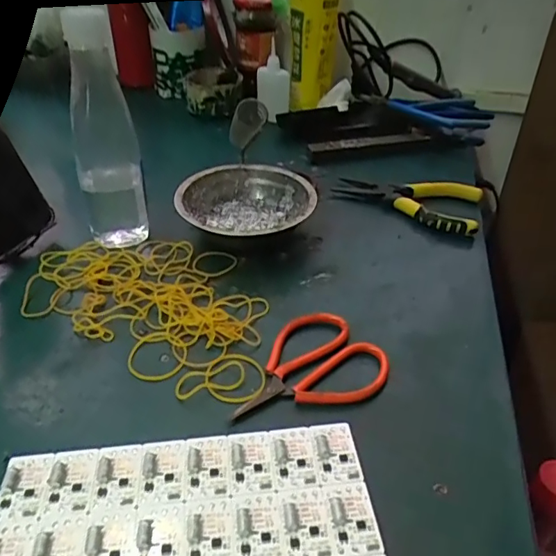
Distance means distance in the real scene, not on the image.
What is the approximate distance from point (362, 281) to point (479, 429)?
0.516 ft

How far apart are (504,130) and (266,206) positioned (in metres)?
0.320

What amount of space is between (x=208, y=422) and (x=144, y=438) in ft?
0.132

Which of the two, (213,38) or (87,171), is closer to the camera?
(87,171)

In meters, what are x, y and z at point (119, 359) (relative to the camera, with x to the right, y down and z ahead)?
(-0.113, 0.058, 0.360)

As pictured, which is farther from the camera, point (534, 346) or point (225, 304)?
point (534, 346)

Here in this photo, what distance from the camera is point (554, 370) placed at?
2.776 feet

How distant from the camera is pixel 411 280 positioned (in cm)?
42.6

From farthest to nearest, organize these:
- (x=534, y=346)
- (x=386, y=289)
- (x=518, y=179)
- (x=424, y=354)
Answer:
(x=534, y=346) → (x=518, y=179) → (x=386, y=289) → (x=424, y=354)

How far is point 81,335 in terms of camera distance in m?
0.378

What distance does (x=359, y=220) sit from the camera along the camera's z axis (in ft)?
1.648

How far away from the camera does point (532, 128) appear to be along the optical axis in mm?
612

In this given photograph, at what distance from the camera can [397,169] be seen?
1.947 feet

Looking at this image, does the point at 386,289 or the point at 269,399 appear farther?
the point at 386,289

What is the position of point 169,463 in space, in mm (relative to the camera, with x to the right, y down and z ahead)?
(-63, 109, 296)

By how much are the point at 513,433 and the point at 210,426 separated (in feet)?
0.623

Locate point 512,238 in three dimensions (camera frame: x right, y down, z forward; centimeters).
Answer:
(34.5, -5.8, 74.6)

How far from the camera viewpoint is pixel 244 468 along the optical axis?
0.973 feet

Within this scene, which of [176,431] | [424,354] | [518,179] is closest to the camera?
[176,431]

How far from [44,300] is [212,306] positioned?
136 mm

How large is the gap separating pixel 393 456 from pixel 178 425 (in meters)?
0.134

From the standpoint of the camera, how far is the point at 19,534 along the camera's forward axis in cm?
26.4

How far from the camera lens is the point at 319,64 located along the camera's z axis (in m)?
0.639
